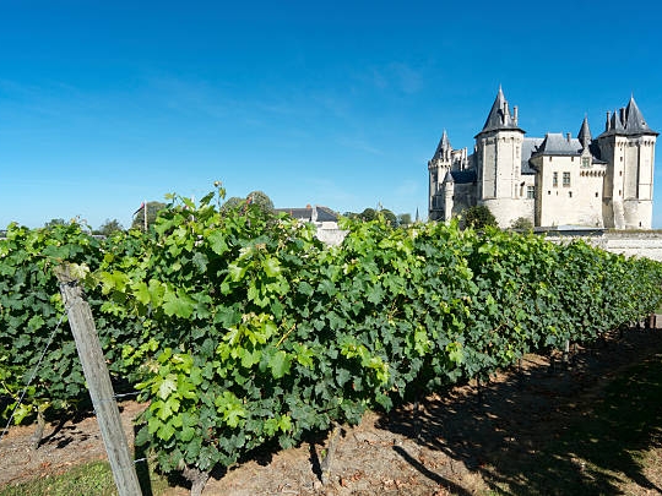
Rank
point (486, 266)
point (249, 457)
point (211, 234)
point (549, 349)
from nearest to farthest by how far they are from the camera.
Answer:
point (211, 234), point (249, 457), point (486, 266), point (549, 349)

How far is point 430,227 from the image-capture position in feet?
18.7

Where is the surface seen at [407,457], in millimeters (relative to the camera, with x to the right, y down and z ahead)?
(954, 2598, 4874)

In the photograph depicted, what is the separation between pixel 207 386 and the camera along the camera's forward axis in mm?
3611

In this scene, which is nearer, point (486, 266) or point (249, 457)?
point (249, 457)

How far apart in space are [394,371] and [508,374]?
16.0 ft

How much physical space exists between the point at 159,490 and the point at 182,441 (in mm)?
1163

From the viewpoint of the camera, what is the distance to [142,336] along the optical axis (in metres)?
6.03

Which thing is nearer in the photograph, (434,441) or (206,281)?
(206,281)

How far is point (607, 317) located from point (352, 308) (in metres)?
9.71

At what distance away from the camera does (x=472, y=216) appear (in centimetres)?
5004

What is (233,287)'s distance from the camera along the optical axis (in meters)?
3.53

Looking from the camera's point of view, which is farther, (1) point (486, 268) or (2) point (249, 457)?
(1) point (486, 268)

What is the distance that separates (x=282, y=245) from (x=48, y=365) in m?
4.05

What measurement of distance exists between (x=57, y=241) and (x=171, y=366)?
11.3 ft

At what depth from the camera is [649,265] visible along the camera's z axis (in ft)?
55.5

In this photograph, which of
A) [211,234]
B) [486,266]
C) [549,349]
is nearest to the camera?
[211,234]

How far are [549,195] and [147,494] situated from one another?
199ft

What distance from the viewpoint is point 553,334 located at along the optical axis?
322 inches

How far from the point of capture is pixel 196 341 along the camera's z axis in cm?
373

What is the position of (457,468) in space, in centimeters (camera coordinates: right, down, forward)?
(150, 260, 461)

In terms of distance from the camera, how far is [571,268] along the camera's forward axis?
879 cm

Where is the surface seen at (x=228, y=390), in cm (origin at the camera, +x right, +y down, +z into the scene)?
(-97, 136, 382)
